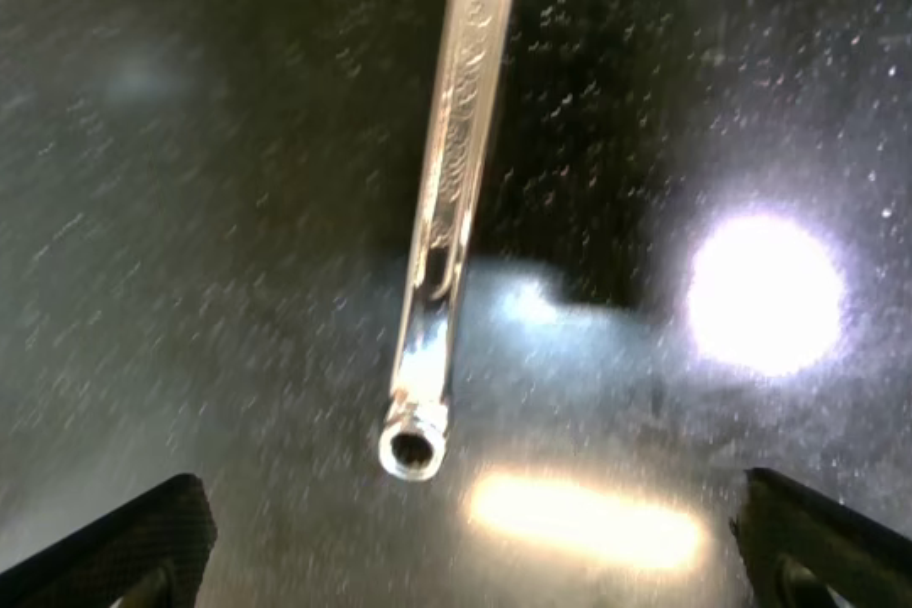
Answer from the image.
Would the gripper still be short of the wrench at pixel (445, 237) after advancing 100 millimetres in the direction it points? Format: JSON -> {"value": false}
